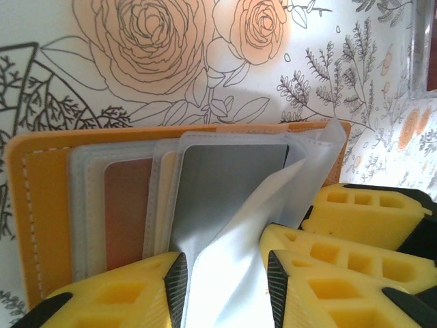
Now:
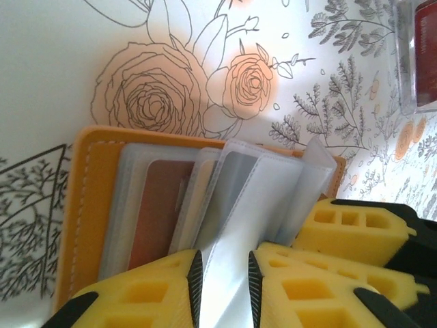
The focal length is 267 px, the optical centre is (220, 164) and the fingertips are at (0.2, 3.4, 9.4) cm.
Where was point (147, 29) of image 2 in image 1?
out of view
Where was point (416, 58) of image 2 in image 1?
[431, 38]
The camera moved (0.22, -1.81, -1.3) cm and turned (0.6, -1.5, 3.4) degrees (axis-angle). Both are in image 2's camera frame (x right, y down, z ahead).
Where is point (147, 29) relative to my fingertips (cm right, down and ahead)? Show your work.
Same point in image 1: out of view, so can't triangulate
Depth by eye ≈ 7.7 cm
Right of the camera = (x - centre x) * depth / focal length = (147 - 220) * 7.7 / 267 = -2.1 cm
Down from the camera = (y - centre y) * depth / focal length = (29 - 164) * 7.7 / 267 = -3.9 cm
From the fingertips = (right, down, depth) - fingertips = (-2.1, -3.9, 7.7) - (0.2, 3.4, 9.4) = (-2.3, -7.3, -1.7) cm
Would the fingertips close on that exact spot? no
